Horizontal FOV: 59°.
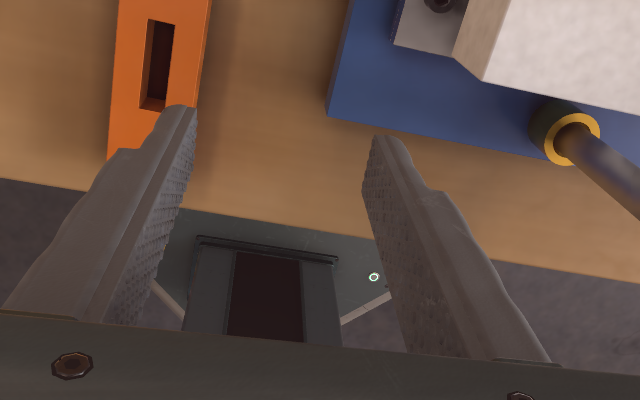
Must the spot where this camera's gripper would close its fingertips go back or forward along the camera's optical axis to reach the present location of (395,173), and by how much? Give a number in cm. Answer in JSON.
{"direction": "back", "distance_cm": 3.3}

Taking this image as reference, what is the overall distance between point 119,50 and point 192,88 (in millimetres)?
38

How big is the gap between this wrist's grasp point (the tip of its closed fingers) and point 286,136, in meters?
0.112

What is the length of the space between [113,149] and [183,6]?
0.272 ft

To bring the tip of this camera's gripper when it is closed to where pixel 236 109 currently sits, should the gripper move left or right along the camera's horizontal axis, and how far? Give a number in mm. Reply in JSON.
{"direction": "left", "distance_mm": 32}

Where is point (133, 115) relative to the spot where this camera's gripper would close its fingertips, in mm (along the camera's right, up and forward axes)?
(-81, 25, 79)

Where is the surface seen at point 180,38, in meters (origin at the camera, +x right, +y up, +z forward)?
(-0.067, 0.077, 0.271)

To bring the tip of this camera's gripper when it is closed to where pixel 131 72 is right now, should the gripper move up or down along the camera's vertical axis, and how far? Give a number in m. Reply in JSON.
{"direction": "up", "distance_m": 0.044}

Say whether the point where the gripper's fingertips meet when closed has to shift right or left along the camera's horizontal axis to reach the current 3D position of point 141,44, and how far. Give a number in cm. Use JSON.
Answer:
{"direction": "left", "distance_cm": 7.2}

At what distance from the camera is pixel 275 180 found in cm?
33.0

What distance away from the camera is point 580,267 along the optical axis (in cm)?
37.3

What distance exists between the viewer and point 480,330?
10.7cm

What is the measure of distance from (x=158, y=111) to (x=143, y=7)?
5.1cm

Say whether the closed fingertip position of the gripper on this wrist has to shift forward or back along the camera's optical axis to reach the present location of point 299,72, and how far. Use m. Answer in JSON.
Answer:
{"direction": "forward", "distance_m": 0.095}

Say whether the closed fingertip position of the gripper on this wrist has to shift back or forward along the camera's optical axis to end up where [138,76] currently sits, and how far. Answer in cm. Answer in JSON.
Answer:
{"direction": "forward", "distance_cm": 7.0}

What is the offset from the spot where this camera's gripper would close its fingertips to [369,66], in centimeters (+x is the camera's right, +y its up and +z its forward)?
(3.8, 4.9, 7.5)

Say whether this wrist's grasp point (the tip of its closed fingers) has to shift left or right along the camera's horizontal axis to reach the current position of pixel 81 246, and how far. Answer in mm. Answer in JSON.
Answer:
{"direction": "left", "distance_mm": 33}

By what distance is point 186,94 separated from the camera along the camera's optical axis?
0.283 metres

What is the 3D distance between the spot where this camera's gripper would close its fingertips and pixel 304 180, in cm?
12.4

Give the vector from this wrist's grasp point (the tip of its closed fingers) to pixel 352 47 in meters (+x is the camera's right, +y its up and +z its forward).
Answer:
(0.030, 0.057, 0.070)
